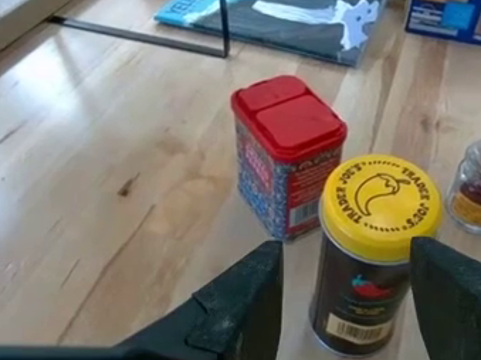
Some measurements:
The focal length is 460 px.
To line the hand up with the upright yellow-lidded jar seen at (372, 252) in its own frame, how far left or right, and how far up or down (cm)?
right: 1.7 centimeters and down: 3.1 centimeters
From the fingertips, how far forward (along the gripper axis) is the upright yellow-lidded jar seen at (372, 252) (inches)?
about 2.3 inches
